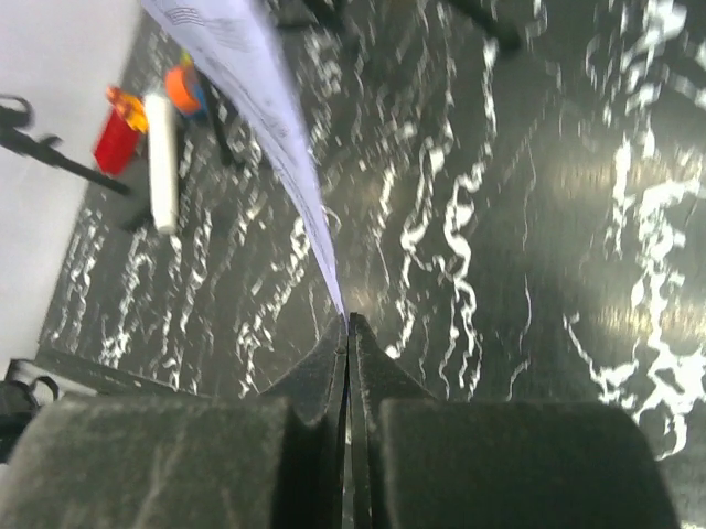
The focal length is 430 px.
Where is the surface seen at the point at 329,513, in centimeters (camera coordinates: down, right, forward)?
(3.8, -0.4, 6.7)

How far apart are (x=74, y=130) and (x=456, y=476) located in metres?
0.976

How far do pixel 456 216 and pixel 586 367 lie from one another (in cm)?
15.1

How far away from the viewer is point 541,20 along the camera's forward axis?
368 mm

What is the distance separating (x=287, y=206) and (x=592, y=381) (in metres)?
0.334

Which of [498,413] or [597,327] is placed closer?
[498,413]

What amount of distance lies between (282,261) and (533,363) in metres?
0.265

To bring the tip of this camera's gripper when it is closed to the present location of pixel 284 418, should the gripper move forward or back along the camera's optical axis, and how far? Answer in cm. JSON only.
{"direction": "back", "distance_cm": 11.4}

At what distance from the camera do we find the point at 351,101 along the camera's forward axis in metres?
0.466

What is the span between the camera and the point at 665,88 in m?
0.300

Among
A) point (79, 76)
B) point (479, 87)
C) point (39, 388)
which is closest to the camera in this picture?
point (479, 87)

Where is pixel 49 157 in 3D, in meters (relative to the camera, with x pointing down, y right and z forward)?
(-0.142, -0.387, 0.543)

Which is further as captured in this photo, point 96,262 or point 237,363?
point 96,262

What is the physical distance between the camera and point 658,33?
1.026 ft

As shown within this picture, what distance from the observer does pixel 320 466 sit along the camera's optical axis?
5.1 cm

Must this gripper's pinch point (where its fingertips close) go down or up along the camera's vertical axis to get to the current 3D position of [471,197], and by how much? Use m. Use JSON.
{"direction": "up", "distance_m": 0.079}

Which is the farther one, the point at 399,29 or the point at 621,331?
the point at 399,29

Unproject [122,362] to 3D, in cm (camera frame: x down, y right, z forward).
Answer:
(12.4, -30.7, 57.2)

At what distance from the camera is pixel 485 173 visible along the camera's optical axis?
35.8cm

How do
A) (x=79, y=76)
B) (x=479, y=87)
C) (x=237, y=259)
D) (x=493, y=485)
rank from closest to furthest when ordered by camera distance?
(x=493, y=485), (x=479, y=87), (x=237, y=259), (x=79, y=76)

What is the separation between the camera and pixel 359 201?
0.424 m

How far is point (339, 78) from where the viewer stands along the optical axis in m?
0.487

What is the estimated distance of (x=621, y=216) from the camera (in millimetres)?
295

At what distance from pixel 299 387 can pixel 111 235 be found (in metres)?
0.701

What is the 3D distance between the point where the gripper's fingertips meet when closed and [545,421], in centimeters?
11.8

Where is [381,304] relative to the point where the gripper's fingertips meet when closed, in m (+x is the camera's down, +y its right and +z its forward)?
(0.012, 0.026, 0.231)
